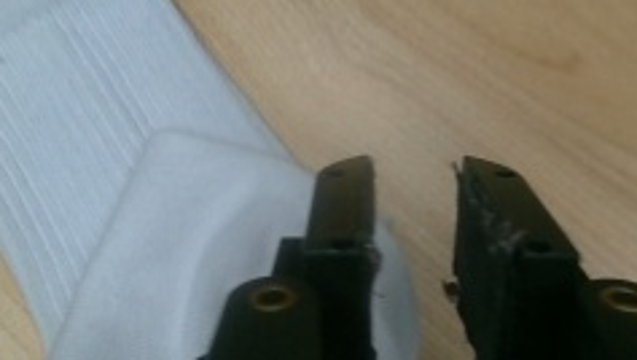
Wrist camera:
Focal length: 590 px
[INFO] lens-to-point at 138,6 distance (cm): 17.1
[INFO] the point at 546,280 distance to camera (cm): 7.3
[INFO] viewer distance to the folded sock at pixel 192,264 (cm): 13.0
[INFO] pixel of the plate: no plate in this image
